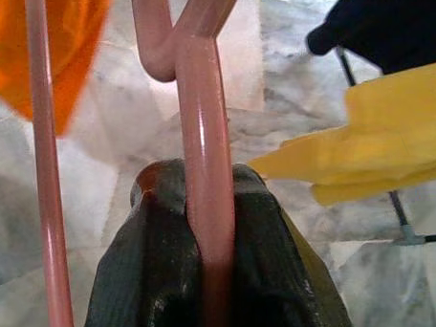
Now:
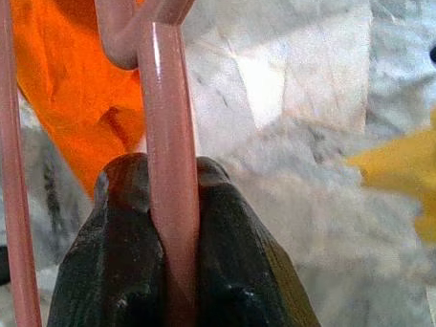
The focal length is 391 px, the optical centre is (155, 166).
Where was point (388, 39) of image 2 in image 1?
[275, 17]
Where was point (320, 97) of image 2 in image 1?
hidden
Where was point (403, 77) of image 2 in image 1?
[292, 53]
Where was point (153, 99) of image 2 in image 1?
moved
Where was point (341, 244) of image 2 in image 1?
hidden
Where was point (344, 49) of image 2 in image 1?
[237, 30]
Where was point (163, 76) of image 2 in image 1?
moved
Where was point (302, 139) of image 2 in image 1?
hidden
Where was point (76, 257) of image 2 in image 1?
on the gripper
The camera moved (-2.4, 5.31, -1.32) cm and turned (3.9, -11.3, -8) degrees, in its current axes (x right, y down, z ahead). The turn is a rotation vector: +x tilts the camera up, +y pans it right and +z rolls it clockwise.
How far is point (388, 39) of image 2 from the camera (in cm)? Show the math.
In image 1: (275, 17)
Lens distortion: small
Without the rotation = (275, 17) rotated by (-3.9, 11.3, 8) degrees = (382, 60)
Shift in y = 60 - 39 = 21 px
Pixels from centre = 60 - 166 = -106 px
Depth = (focal length · move down - pixels from centre · move ahead) / shift = (391 · 5.31 - (-106) · (-1.32)) / 21 = (2076.21 - 139.92) / 21 = 1936.29 / 21 = 92.2 cm
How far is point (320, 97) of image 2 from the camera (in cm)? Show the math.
In image 1: hidden, so can't triangulate
Depth ≈ 86.8 cm
